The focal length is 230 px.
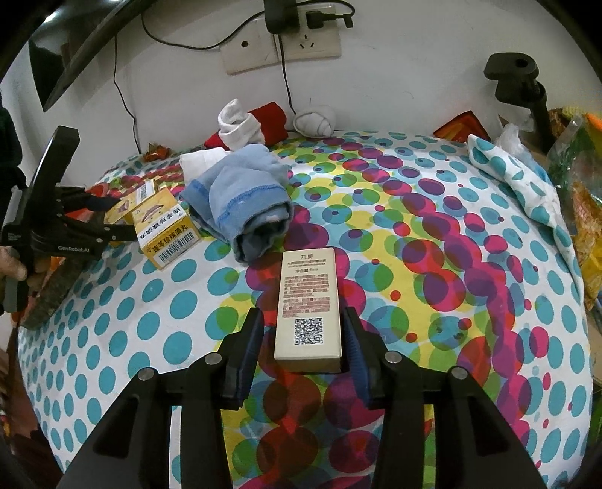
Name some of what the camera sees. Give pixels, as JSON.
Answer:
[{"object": "beige box", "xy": [308, 305]}, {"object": "blue cloth roll", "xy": [245, 203]}]

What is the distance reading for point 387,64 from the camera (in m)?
0.220

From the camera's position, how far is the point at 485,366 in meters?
0.097

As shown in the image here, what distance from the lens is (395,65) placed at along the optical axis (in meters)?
0.218
